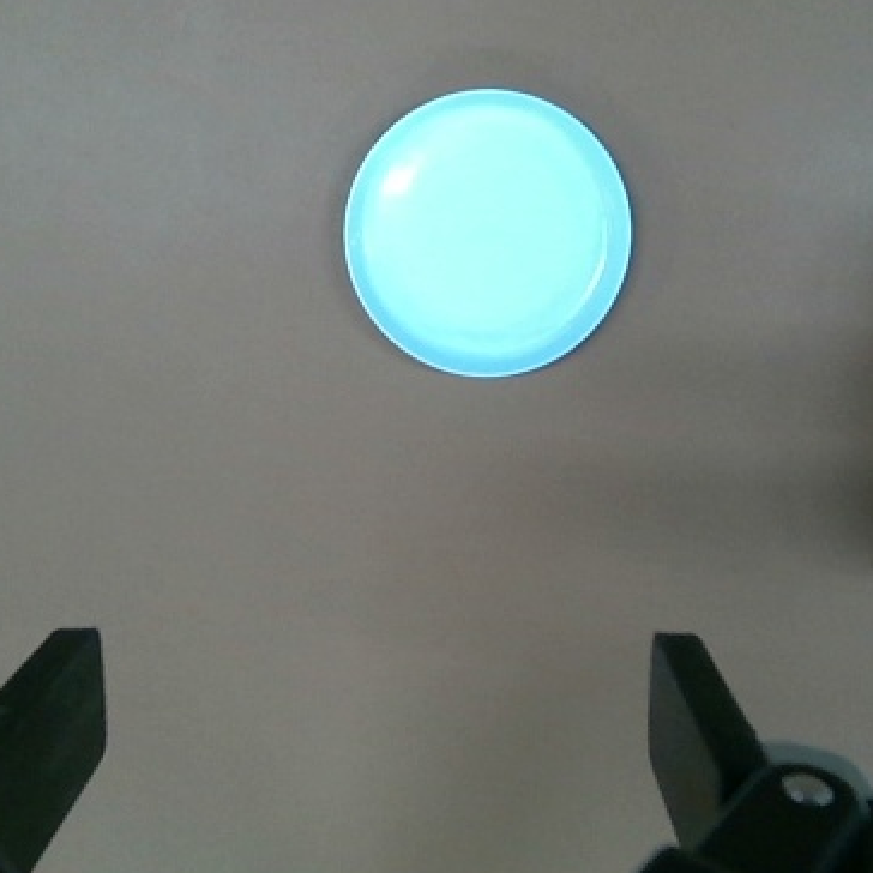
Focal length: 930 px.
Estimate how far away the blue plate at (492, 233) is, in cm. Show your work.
Physical span ≈ 18.7 cm
Edge pixels: (488, 89), (488, 377)
Span in pixels = 377 - 89 = 288 px
Distance from the camera = focal length * physical span / span in pixels = 930 * 18.7 / 288 = 60.4 cm
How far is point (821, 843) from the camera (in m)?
0.096
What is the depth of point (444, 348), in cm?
62.1
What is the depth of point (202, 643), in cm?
66.2
